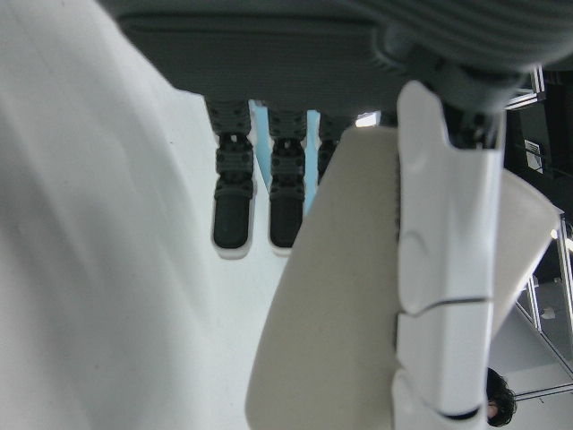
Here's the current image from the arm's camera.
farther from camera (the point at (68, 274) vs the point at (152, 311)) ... the point at (152, 311)
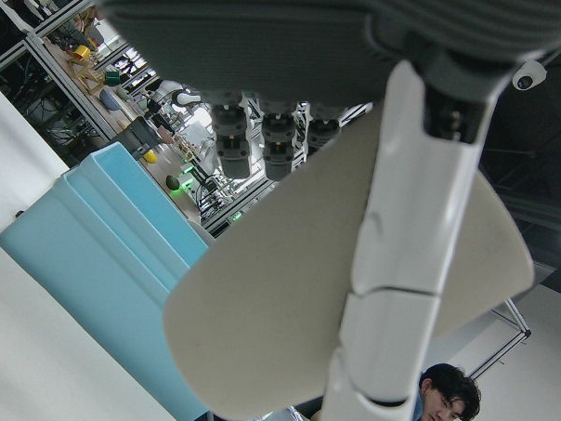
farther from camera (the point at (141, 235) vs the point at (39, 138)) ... the point at (39, 138)
